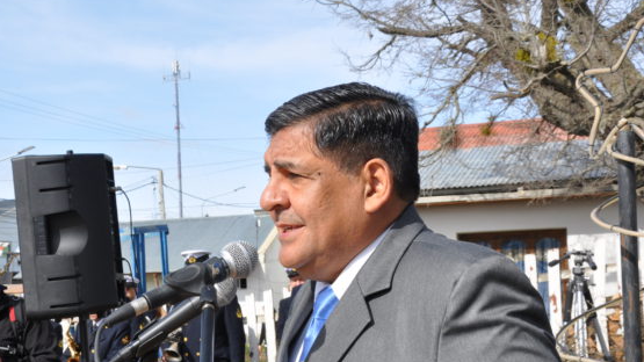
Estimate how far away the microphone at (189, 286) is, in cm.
191.0
